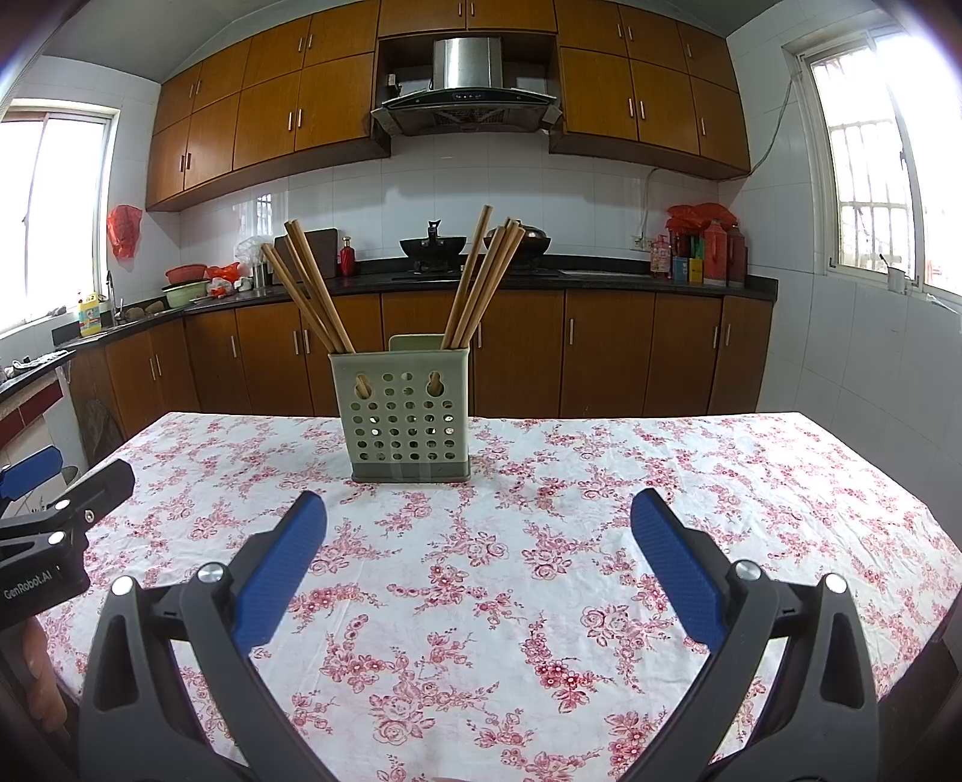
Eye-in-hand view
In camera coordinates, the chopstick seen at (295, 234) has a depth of 9.9 in.
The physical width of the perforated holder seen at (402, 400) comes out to 4.8 in.
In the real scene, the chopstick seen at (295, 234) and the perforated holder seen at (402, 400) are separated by 6.8 in, point to point.
